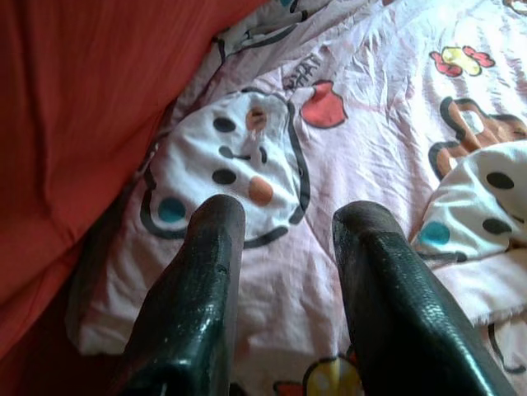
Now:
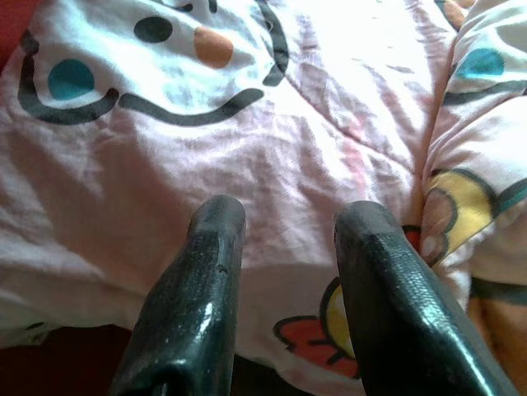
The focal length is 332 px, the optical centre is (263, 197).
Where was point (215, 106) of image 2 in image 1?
[256, 235]
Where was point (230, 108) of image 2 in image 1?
[265, 239]
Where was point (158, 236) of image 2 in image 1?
hidden
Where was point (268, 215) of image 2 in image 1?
[278, 316]
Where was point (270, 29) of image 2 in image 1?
[300, 175]
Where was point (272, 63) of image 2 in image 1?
[298, 203]
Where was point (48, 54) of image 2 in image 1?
[161, 191]
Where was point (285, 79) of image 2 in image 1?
[304, 218]
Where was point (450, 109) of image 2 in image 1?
hidden
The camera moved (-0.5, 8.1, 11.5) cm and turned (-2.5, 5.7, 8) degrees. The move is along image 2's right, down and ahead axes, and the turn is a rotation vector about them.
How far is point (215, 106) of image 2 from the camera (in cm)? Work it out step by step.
Same point in image 1: (256, 235)
Lens distortion: small
Corrected for the turn = (256, 235) rotated by (2.5, -5.7, -8) degrees = (227, 224)
Disparity in y = 224 - 106 = 118 px
Pixels from centre = 224 - 197 = 27 px
Depth = (focal length * move down - pixels from centre * move ahead) / disparity = (332 * 8.1 - 27 * 11.5) / 118 = (2689.2 - 310.5) / 118 = 2378.7 / 118 = 20.2 cm
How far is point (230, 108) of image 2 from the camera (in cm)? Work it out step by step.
Same point in image 1: (265, 239)
Lens distortion: small
Corrected for the turn = (265, 239) rotated by (2.5, -5.7, -8) degrees = (237, 226)
Disparity in y = 226 - 108 = 118 px
Pixels from centre = 226 - 197 = 29 px
Depth = (focal length * move down - pixels from centre * move ahead) / disparity = (332 * 8.1 - 29 * 11.5) / 118 = (2689.2 - 333.5) / 118 = 2355.7 / 118 = 20.0 cm
